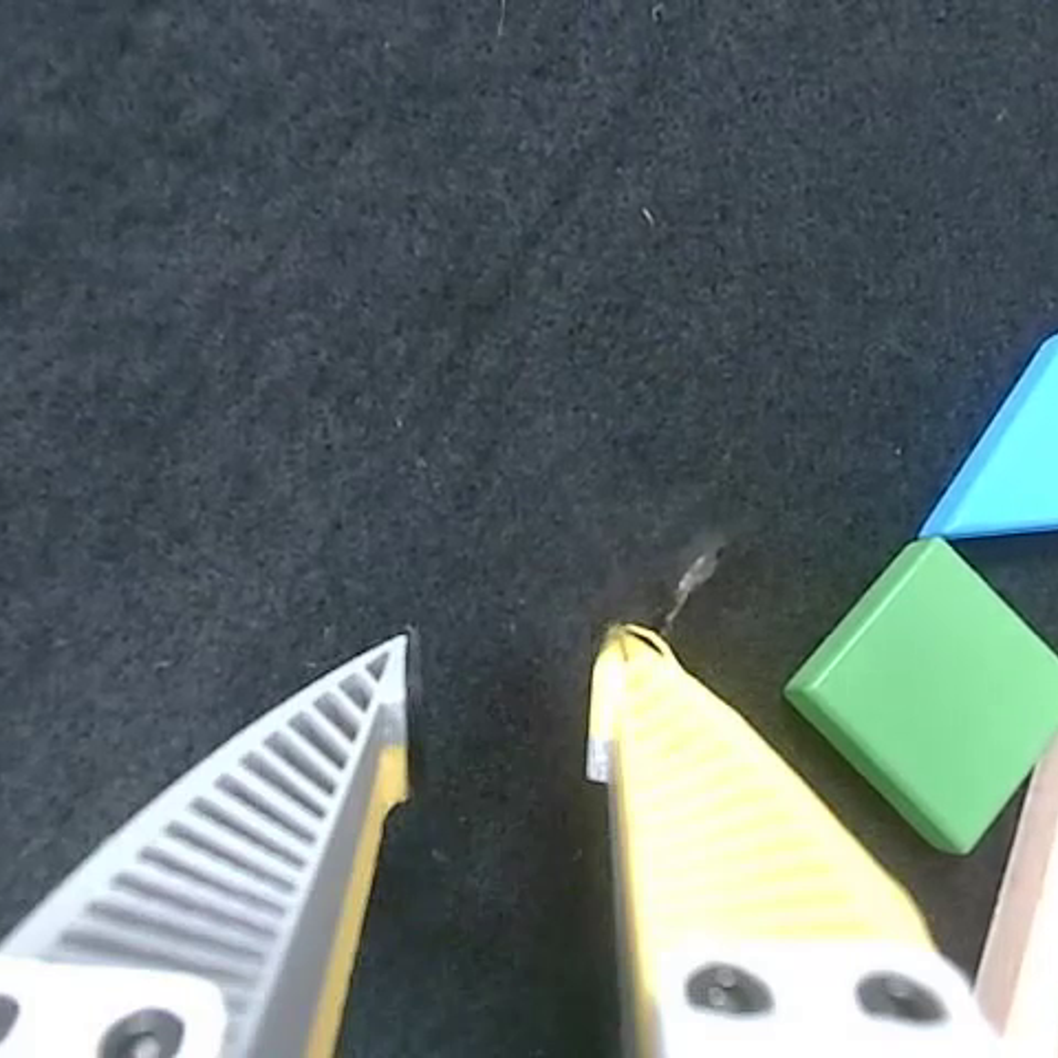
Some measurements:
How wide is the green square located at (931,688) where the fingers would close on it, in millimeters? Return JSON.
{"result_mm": 35}
